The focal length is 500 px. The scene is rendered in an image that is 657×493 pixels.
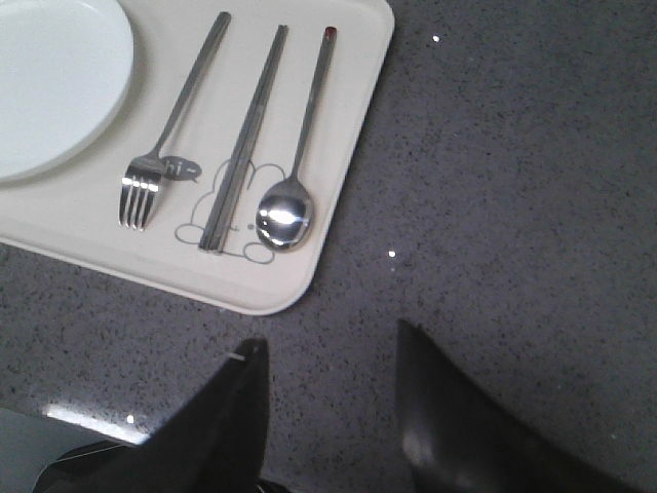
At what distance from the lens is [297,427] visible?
29.3cm

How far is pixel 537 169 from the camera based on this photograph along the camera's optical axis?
35.0 centimetres

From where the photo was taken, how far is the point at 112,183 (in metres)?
0.348

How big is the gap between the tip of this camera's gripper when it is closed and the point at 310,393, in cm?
19.3

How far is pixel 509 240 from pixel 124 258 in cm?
25.0

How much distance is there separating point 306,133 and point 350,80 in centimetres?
5.6

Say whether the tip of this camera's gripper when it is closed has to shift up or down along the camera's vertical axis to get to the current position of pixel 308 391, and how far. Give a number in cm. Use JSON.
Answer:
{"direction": "down", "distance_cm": 6.1}

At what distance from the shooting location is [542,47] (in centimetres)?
38.7

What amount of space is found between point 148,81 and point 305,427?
0.874 feet

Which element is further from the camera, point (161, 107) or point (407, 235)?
point (161, 107)

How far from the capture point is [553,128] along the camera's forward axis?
361 mm

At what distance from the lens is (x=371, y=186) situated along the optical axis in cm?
34.7

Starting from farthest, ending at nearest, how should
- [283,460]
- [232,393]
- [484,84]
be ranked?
[484,84], [283,460], [232,393]

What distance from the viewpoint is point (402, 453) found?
287mm

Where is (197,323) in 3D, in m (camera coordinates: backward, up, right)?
(-0.316, -0.055, -0.080)

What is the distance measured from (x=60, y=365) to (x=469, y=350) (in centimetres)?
24.7

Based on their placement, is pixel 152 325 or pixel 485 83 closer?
pixel 152 325

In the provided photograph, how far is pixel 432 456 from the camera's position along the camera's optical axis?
86 millimetres

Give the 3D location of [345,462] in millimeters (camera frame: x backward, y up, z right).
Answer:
(-286, -128, 11)

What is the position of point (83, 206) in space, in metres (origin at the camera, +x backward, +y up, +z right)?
(-0.342, 0.019, -0.162)

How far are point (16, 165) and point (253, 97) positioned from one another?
0.165 meters

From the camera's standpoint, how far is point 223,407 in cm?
8.3

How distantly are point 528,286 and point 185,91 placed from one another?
0.272 meters

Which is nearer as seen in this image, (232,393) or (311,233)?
(232,393)

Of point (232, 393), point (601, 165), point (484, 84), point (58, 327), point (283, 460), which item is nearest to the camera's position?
point (232, 393)

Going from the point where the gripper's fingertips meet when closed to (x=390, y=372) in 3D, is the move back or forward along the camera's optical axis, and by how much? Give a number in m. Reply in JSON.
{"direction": "forward", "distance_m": 0.187}

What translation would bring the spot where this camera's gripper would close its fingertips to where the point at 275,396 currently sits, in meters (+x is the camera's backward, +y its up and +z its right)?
(-0.183, -0.064, -0.032)
